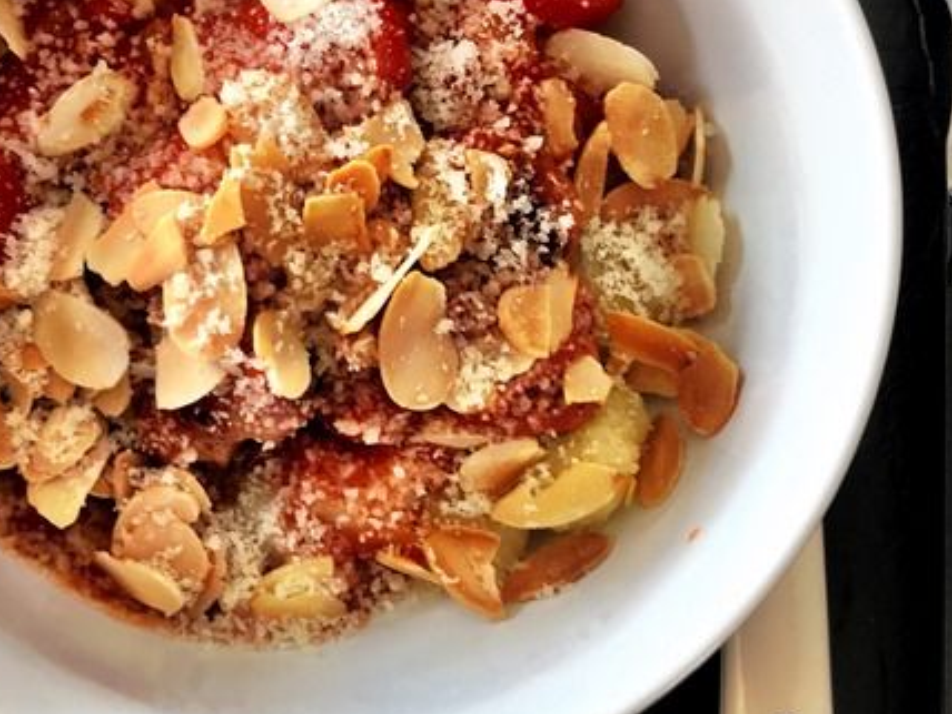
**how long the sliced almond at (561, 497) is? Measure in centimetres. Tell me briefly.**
The longest visible dimension of the sliced almond at (561, 497) is 2.3cm.

